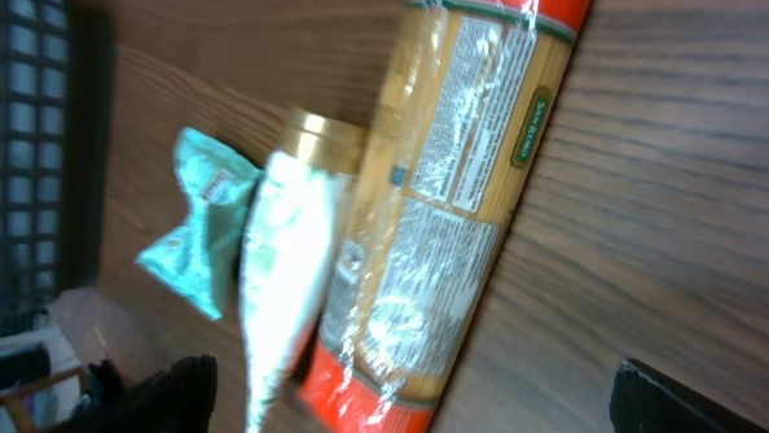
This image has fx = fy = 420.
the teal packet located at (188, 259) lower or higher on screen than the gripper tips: higher
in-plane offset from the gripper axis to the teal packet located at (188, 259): 0.171 m to the left and 0.085 m down
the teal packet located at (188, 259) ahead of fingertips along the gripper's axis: 0.207 m
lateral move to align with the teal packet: 0.171 m to the left
